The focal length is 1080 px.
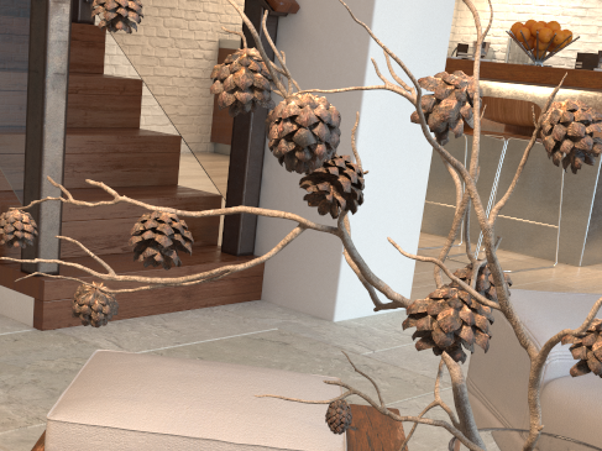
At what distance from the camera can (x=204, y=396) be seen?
150 cm

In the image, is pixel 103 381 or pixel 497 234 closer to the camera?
pixel 103 381

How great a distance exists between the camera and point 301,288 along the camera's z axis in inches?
153

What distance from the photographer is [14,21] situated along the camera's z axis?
3.34 m

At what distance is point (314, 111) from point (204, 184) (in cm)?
664

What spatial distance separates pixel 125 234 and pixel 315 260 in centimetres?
68

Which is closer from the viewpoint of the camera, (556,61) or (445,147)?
(445,147)

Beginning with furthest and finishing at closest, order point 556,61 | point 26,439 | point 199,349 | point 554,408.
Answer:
1. point 556,61
2. point 199,349
3. point 26,439
4. point 554,408

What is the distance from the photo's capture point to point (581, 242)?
548 centimetres

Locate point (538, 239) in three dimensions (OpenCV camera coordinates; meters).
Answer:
(1.19, 0.08, 5.63)

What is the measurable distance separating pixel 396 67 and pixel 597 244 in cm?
222

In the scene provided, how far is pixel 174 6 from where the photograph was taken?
4166mm

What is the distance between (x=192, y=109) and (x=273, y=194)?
0.48 metres

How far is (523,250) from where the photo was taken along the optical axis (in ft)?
18.7

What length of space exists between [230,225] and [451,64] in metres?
1.93

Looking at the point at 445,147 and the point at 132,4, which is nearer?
the point at 132,4

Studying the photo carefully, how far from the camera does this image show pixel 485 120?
229 inches

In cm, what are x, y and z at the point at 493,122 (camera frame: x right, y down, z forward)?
(97, -51, 578)

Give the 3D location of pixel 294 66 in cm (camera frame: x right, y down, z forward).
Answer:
(-3, -54, 387)

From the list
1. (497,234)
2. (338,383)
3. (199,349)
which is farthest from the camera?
(497,234)

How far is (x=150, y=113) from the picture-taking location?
28.4 feet

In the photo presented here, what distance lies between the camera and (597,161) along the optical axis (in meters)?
5.42

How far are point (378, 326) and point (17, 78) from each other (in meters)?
1.47
